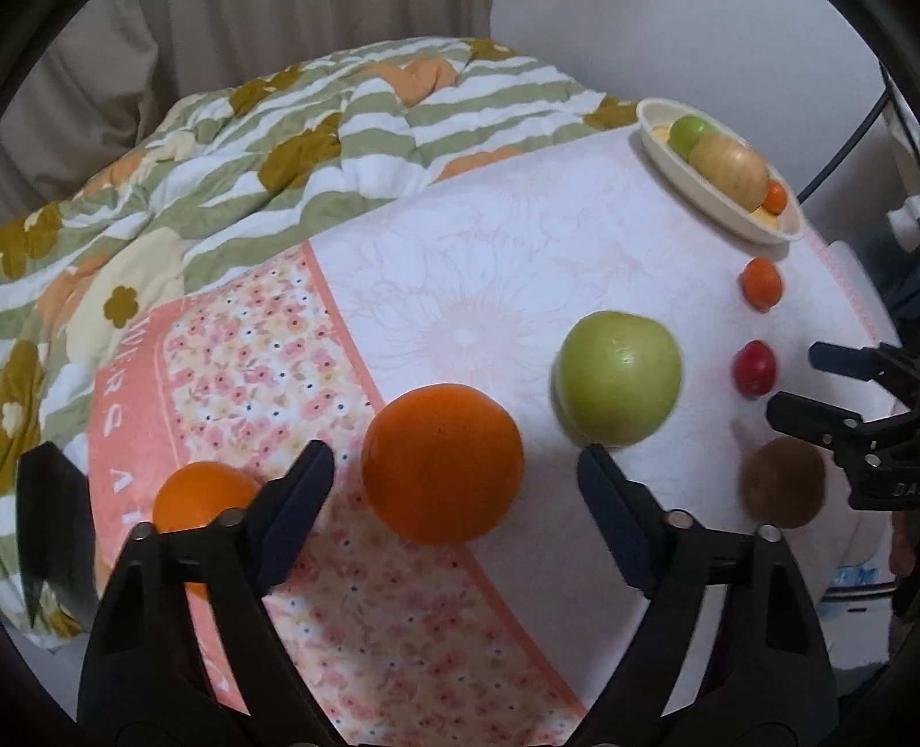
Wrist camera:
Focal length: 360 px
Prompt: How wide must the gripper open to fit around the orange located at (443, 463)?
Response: Looks like 0.055 meters.

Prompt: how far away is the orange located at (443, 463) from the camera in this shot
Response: 0.102 meters from the camera.

